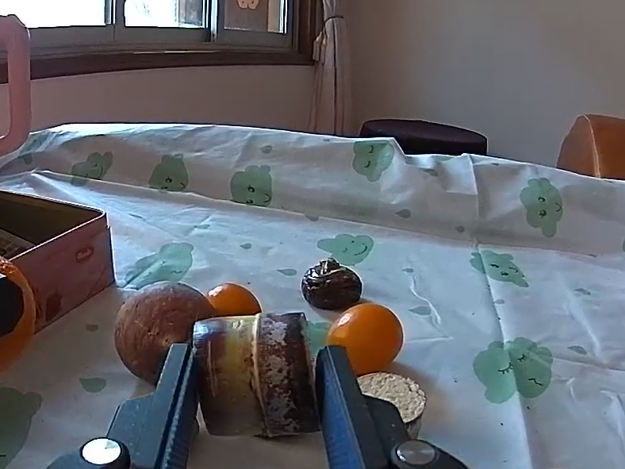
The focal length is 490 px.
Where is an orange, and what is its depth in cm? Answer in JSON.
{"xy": [368, 328], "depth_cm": 22.8}
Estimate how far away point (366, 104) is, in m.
2.602
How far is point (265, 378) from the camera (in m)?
0.109
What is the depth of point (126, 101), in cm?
156.1
